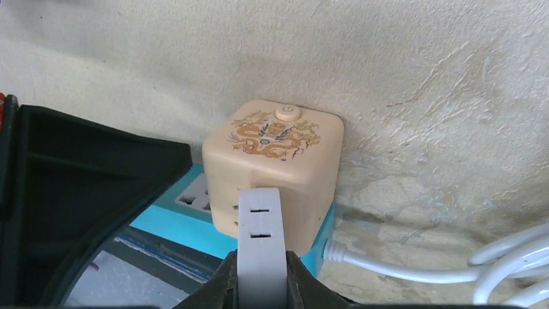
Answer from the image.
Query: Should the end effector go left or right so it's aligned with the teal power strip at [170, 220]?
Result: Left.
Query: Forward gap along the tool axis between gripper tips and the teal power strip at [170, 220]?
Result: Roughly 0.057 metres.
